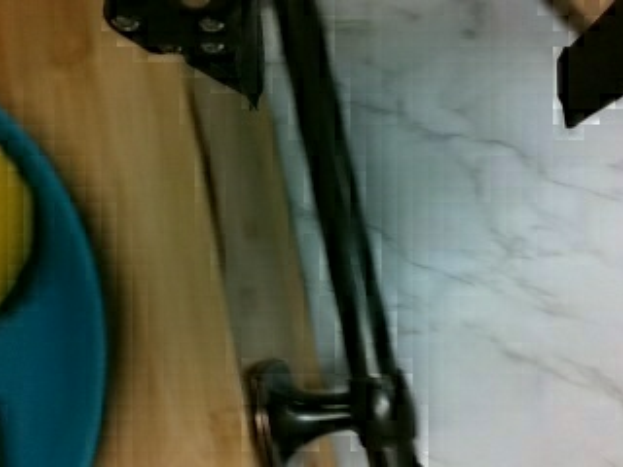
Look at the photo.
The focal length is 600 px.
<question>Tell me the distance from the camera to point (293,390). Use mm. Just the number.</question>
<answer>269</answer>
<question>What is the depth separation between point (109,409) and point (588,213), the farther of the two? Use mm. Just the number.</question>
<answer>84</answer>
<question>Locate a teal plate with one point.</question>
<answer>(78,292)</answer>
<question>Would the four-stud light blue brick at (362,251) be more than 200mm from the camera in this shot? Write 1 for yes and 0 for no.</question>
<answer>Not found.</answer>
<question>Report the depth value at the bar handle at (333,224). Use mm. Just the number.</question>
<answer>263</answer>
